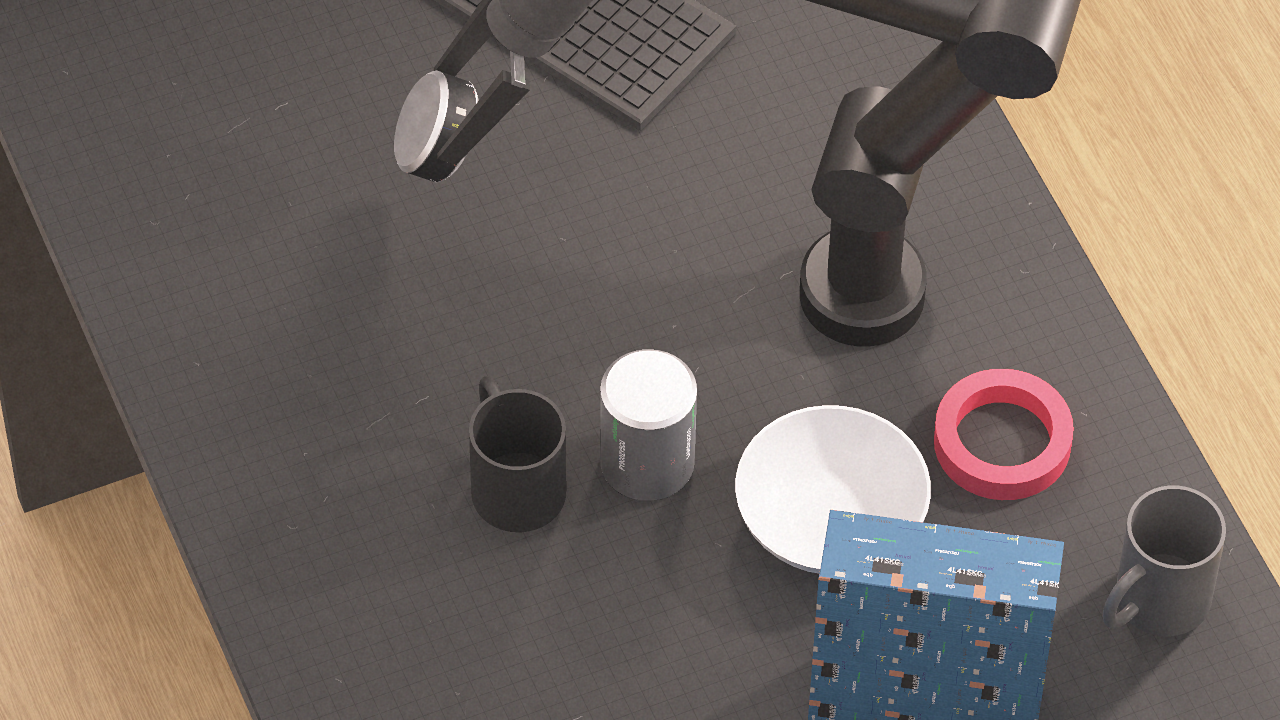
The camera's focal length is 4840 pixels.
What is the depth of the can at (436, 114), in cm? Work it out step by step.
Real span: about 8.4 cm
Edges: (421, 177), (447, 74)
Span in the image = sqrt((447 - 421)^2 + (177 - 74)^2) = 106 px
Depth = focal length * real span / span in the image = 4840 * 8.4 / 106 = 383.5 cm
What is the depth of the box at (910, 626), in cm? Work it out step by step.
Real span: about 17.1 cm
Edges: (816, 614), (1049, 645)
Span in the image = sqrt((1049 - 816)^2 + (645 - 614)^2) = 235 px
Depth = focal length * real span / span in the image = 4840 * 17.1 / 235 = 352.2 cm
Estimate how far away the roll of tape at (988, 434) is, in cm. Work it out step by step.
Real span: about 10.8 cm
Edges: (934, 434), (1072, 434)
Span in the image = 1072 - 934 = 138 px
Depth = focal length * real span / span in the image = 4840 * 10.8 / 138 = 378.8 cm
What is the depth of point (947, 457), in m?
3.778
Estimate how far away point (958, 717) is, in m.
3.626
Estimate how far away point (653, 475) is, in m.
3.743
